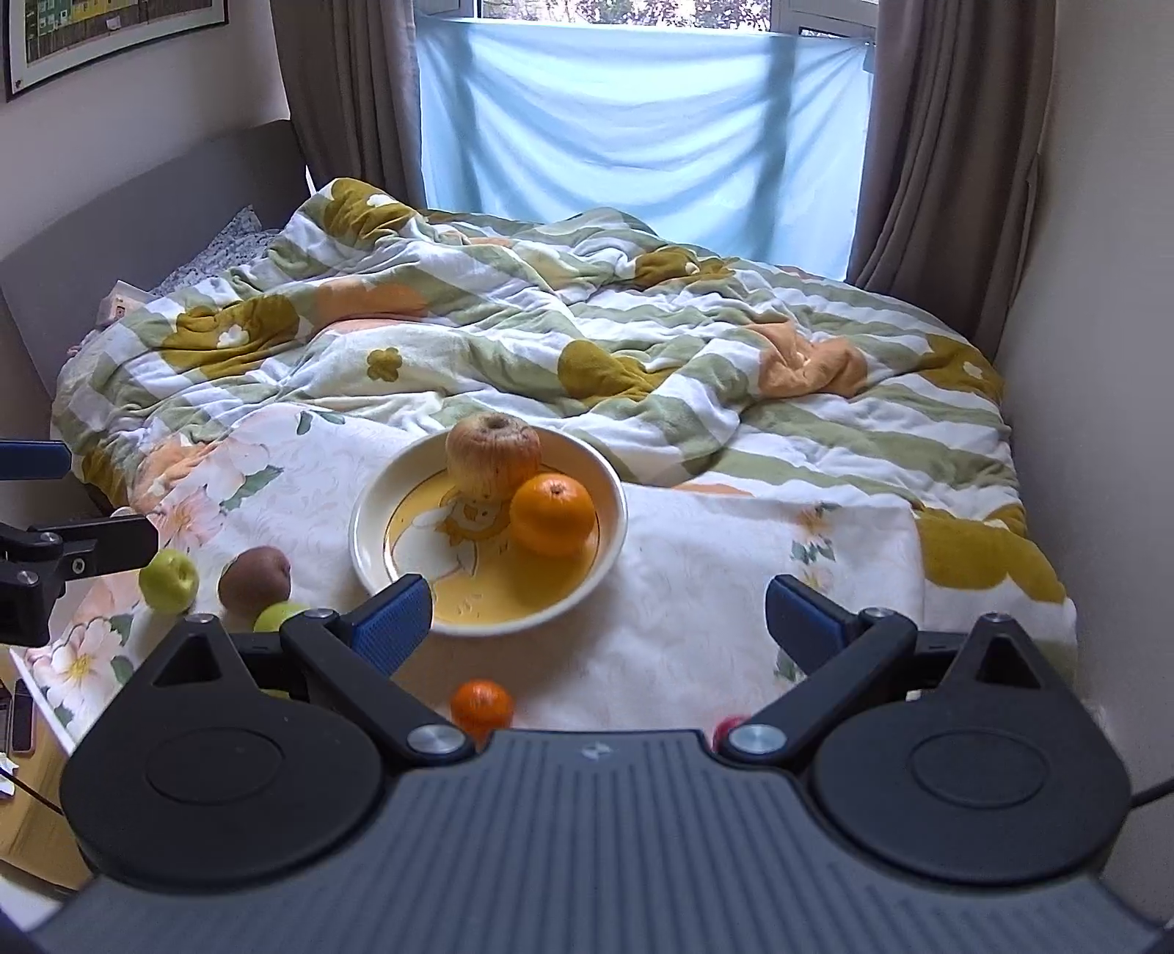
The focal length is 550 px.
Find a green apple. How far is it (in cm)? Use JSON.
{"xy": [169, 581], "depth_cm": 30.4}
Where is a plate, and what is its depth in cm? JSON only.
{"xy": [409, 521], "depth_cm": 39.8}
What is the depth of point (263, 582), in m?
0.317
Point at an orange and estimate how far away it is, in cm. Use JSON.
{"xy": [552, 511], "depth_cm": 35.2}
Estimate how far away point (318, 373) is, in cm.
82.8
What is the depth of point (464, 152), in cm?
147.9
